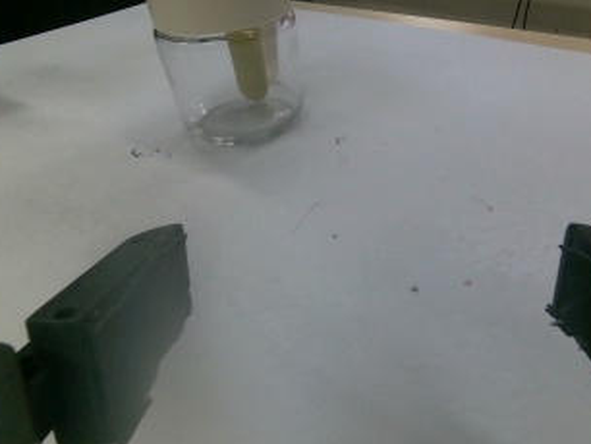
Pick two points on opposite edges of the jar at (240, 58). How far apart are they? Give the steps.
True span ≈ 8.0 cm
Edge pixels: (163, 66), (298, 53)
Apparent span = √((298 - 163)² + (66 - 53)²) = 136 px
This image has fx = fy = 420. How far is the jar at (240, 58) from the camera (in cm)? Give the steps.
Distance from the camera = focal length · true span / apparent span = 420 · 8.0 / 136 = 24.7 cm
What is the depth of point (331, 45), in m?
0.396
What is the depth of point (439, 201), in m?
0.210
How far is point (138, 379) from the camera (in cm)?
7.1
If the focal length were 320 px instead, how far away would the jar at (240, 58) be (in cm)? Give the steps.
Distance from the camera = focal length · true span / apparent span = 320 · 8.0 / 136 = 18.8 cm
